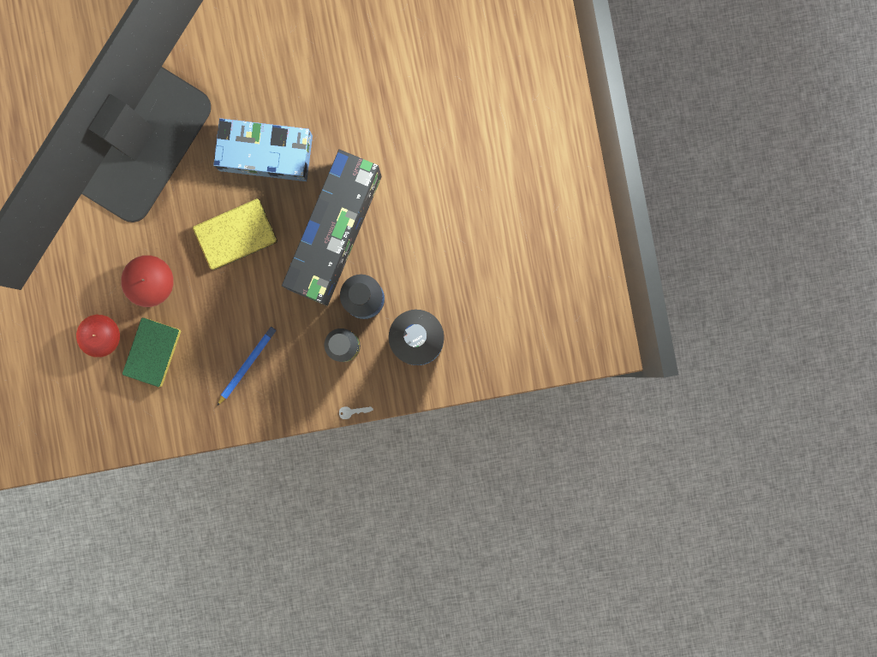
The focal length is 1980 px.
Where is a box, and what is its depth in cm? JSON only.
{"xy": [332, 227], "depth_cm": 273.4}
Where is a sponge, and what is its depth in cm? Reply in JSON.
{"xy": [235, 234], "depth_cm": 286.9}
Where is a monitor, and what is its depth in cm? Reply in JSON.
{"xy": [110, 119], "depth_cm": 261.8}
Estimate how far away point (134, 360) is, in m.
2.862
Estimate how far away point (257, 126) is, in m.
2.817
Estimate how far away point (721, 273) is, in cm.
363.1
